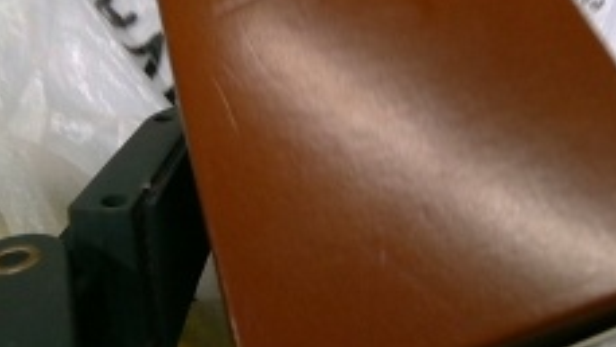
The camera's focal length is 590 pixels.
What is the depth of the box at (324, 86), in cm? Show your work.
True size: about 5.2 cm
Opposite edges: (184, 121), (586, 23)
Apparent size = sqrt((586 - 184)^2 + (121 - 23)^2) = 414 px
Distance = focal length * true size / apparent size = 590 * 5.2 / 414 = 7.4 cm
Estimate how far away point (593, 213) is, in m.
0.064
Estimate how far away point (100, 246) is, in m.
0.071
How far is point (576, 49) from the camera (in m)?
0.073
